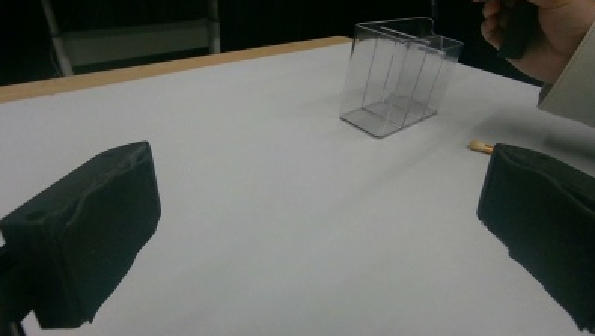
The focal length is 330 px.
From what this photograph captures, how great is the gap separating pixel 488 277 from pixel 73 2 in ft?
6.043

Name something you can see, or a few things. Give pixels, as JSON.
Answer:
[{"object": "clear box", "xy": [399, 76]}]

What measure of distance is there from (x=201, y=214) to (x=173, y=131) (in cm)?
12.2

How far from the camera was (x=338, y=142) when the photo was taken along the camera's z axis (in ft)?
1.085

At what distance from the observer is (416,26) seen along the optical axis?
37.8 centimetres

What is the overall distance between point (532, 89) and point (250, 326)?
577 millimetres

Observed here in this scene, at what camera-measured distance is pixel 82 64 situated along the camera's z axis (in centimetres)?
147.4

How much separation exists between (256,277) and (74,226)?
150 millimetres

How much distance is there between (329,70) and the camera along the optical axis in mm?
507

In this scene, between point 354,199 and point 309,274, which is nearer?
point 309,274

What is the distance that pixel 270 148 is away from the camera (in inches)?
12.22

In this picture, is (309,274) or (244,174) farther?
(244,174)

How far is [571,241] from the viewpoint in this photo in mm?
65

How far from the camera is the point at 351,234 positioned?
0.756ft

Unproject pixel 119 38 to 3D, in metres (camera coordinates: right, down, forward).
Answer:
(-0.836, -0.610, 1.525)

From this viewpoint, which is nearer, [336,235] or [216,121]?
[336,235]

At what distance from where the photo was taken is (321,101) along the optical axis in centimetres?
40.8

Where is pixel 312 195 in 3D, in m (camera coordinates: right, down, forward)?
(0.012, 0.022, 0.261)
